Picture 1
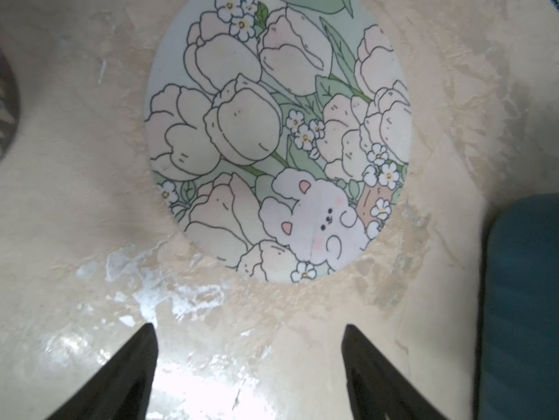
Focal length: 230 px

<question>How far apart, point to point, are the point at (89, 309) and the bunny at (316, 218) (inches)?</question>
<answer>5.2</answer>
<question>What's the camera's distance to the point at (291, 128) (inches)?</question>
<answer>5.6</answer>
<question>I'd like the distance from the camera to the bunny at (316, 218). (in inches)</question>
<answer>6.0</answer>
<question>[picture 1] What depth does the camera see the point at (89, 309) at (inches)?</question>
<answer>4.3</answer>
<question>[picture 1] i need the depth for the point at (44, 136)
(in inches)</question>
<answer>3.9</answer>
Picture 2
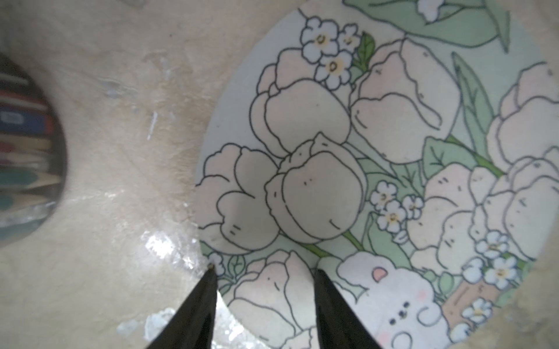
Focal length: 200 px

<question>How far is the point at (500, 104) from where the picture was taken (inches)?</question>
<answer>3.1</answer>
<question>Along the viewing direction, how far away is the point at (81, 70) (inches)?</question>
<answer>2.8</answer>
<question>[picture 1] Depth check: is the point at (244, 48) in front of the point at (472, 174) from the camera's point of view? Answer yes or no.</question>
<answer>Yes.</answer>
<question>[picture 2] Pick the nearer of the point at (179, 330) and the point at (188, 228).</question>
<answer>point at (179, 330)</answer>
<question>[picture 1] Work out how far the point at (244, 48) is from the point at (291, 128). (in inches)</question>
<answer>1.9</answer>
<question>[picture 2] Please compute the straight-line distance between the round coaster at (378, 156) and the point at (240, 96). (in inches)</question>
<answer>2.3</answer>
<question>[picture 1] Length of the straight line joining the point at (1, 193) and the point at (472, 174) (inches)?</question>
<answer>11.8</answer>
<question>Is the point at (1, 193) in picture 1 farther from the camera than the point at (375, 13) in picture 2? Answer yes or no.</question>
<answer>Yes.</answer>
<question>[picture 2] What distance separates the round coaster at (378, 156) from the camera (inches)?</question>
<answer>3.1</answer>
